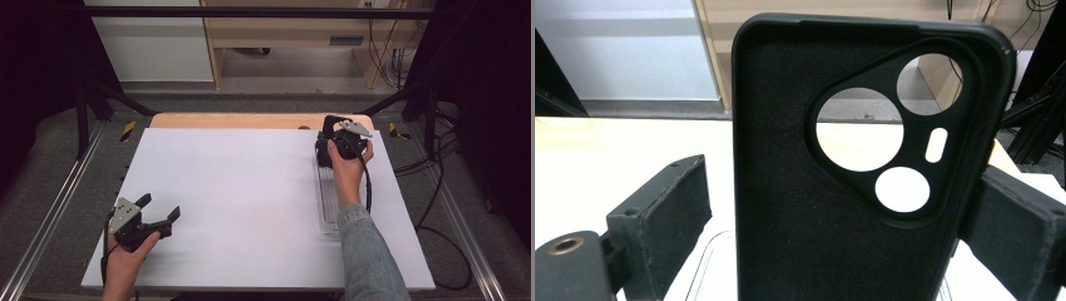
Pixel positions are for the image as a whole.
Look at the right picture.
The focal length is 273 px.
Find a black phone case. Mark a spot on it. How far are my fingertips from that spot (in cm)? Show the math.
Where the fingertips would meet: pixel (821, 166), depth ~ 11.2 cm
Black phone case: pixel (848, 176), depth ~ 7.8 cm
Forward = object depth - fingertip depth = 7.8 - 11.2 = -3.4 cm
Right of the fingertips ~ 0.5 cm
Down from the fingertips ~ 0.1 cm
Total distance = sqrt(forward**2 + right**2 + down**2) = sqrt((-3.4)**2 + 0.5**2 + 0.1**2) = 3.4 cm
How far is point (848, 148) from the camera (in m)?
0.293
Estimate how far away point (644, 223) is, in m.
0.062
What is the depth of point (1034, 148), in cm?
103.7
